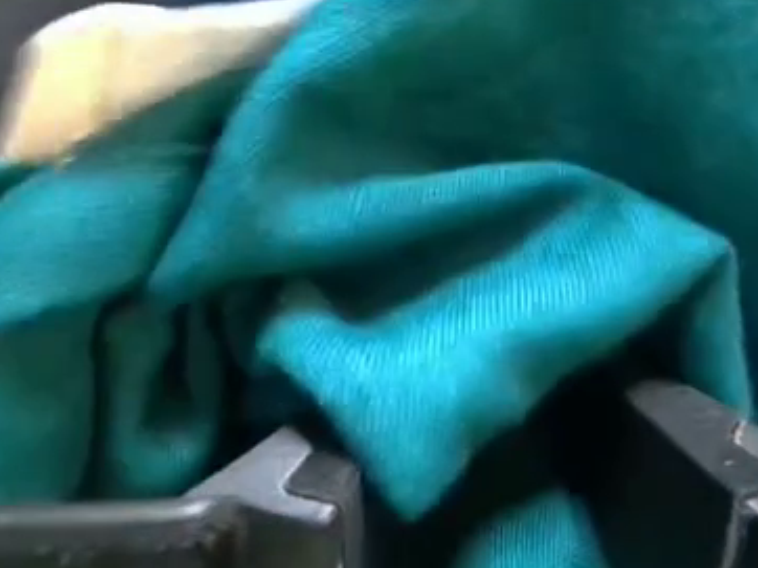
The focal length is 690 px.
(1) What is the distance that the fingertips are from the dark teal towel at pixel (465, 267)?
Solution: Estimated at 0.022 m.
